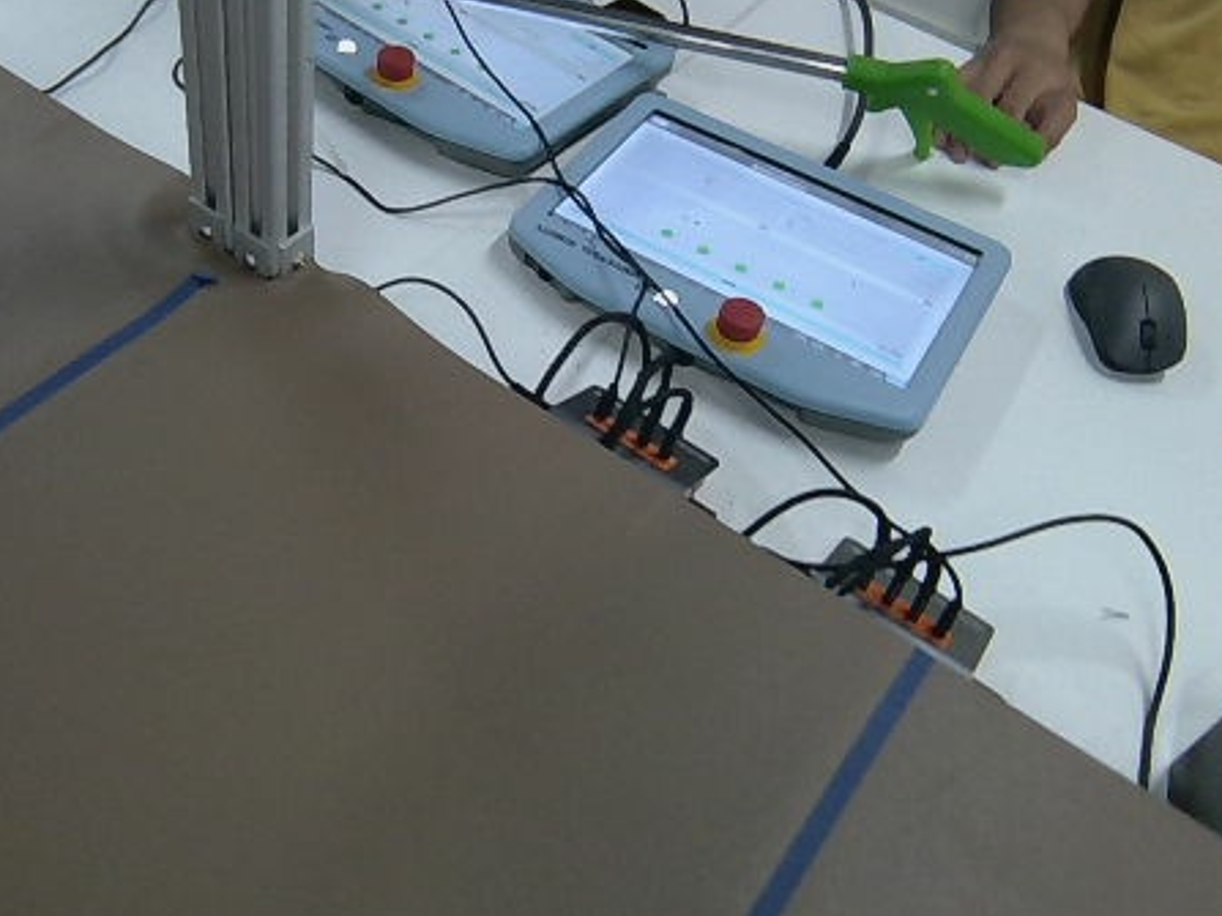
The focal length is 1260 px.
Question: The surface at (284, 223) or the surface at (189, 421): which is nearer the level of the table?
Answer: The surface at (189, 421).

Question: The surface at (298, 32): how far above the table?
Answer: About 14.8 centimetres.

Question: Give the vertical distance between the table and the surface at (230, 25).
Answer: About 14.5 centimetres.

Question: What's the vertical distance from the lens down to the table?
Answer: About 47.4 centimetres.

